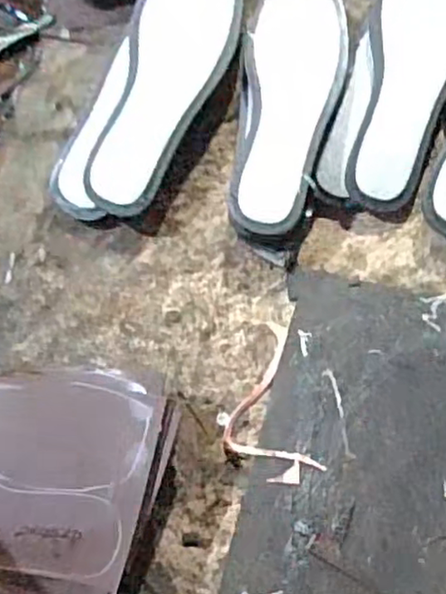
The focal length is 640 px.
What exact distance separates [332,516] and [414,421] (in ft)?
0.348

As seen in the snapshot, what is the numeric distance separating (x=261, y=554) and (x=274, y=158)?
34.0cm

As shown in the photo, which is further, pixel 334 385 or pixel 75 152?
pixel 75 152

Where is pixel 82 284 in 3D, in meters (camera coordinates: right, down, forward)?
(-0.122, -0.005, 0.622)

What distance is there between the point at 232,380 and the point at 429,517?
21.0cm

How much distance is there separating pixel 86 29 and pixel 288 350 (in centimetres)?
39.0

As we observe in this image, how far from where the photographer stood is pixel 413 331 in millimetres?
541

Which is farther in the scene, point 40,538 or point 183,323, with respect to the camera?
point 183,323

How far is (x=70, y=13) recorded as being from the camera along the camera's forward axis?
734mm

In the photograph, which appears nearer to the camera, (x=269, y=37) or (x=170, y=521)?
(x=170, y=521)

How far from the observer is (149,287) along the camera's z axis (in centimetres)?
61.2

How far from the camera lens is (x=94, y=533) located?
50.6cm

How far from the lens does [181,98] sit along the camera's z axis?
61.8cm

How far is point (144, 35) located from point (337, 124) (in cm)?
18.2

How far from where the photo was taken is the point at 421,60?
0.591 m

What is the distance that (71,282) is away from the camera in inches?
24.57

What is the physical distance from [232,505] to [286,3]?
0.452 metres

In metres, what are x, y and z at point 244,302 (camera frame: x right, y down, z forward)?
(0.022, 0.008, 0.594)

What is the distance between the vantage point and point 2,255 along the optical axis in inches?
26.06

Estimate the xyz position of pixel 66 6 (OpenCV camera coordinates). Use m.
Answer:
(-0.146, -0.279, 0.740)

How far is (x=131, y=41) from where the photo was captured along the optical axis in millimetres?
630
